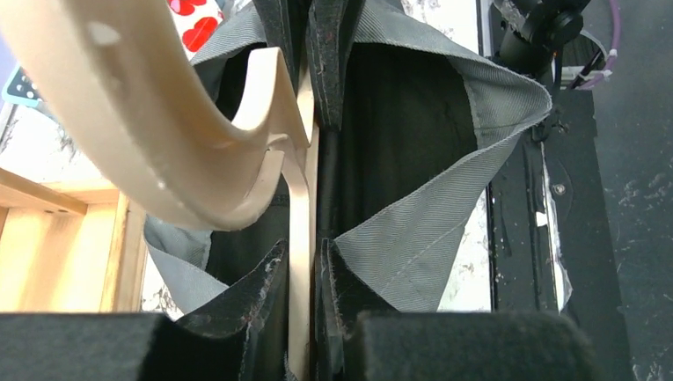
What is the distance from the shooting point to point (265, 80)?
0.285ft

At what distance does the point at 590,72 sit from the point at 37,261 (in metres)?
0.76

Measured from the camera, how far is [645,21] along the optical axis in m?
0.52

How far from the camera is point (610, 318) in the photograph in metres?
0.39

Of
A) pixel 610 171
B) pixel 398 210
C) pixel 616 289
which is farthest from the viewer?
pixel 610 171

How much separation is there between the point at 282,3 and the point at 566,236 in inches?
16.77

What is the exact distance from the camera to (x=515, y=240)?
0.43 meters

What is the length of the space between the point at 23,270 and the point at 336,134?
0.54m

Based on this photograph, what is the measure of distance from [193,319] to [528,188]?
0.46 meters

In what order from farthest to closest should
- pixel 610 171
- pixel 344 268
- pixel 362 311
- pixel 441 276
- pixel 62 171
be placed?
pixel 62 171 > pixel 610 171 > pixel 441 276 > pixel 344 268 > pixel 362 311

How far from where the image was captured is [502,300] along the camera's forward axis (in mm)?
414

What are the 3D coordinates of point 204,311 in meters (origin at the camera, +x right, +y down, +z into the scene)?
(-0.027, 0.025, 0.077)

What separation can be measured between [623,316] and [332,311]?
443 mm

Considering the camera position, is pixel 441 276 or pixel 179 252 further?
pixel 179 252

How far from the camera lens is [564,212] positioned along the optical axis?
0.44 metres

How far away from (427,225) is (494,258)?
0.31 metres

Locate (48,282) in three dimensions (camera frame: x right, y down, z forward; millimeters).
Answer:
(-371, 119, 472)

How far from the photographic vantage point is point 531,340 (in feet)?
0.11

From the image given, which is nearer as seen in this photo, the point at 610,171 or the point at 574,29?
the point at 574,29

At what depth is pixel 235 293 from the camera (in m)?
0.09

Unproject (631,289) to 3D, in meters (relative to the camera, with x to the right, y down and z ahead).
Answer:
(0.309, 0.104, 0.401)

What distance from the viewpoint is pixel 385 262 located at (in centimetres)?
15.9

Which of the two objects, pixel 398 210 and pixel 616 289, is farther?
pixel 616 289
